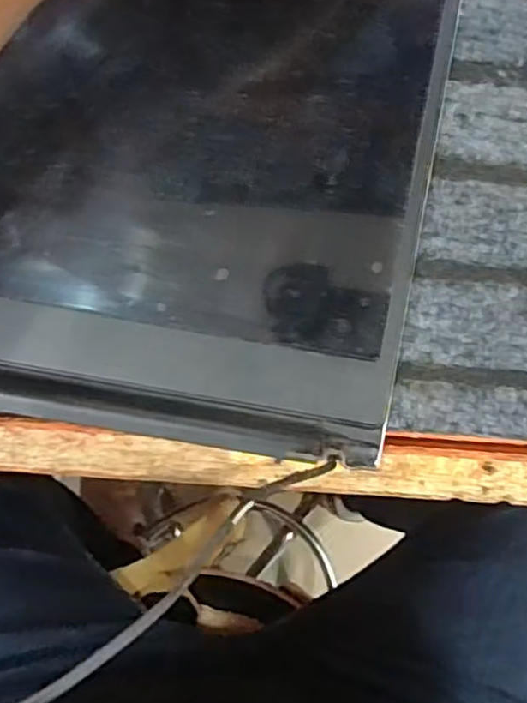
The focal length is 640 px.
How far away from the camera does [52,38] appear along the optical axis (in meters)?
0.211

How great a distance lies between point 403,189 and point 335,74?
0.045 meters

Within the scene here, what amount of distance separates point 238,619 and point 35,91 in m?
0.495

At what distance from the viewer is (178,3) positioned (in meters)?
0.209

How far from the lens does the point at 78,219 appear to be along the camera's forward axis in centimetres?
21.6

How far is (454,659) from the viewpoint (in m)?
0.436

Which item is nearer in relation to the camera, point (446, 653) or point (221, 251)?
point (221, 251)

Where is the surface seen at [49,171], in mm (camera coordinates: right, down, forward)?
(-68, -60, 216)

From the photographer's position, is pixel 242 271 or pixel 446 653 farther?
pixel 446 653

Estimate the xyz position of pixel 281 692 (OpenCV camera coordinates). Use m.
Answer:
(0.013, 0.184, 0.378)

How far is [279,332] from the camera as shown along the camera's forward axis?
0.213 meters

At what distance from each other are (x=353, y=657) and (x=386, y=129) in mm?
342

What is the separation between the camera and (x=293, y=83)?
20.9 centimetres

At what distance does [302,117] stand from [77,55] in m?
0.075

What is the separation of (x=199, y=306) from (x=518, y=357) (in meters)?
0.110

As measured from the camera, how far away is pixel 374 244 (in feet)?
0.687

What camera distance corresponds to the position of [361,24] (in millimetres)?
207

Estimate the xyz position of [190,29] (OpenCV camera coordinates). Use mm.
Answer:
(-24, -107, 209)

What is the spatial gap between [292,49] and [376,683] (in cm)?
34.8

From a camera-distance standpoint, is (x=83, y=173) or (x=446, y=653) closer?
(x=83, y=173)

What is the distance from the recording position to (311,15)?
208mm
